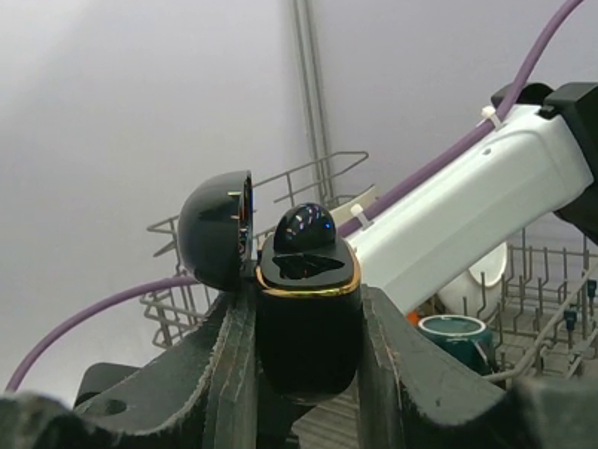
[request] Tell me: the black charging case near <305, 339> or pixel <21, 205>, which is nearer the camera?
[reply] The black charging case near <305, 339>.
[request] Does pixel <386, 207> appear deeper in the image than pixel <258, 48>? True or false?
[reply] False.
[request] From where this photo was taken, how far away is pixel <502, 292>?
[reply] 0.812 m.
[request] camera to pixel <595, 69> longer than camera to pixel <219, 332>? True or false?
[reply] True.
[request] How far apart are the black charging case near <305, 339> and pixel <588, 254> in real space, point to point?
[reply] 0.790 m.
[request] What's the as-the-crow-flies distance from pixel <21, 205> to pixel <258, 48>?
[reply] 0.467 m.
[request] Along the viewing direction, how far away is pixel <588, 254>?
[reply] 0.802 m.
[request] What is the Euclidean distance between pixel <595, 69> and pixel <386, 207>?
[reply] 0.585 m.
